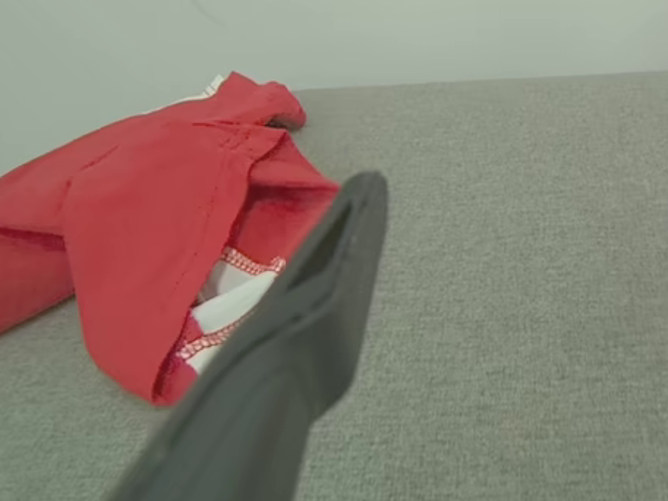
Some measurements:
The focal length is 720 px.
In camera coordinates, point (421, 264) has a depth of 311 millimetres.
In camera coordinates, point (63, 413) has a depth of 304 millimetres.
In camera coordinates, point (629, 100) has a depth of 398 millimetres.
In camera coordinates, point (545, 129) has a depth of 386 millimetres.
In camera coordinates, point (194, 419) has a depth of 75 millimetres.
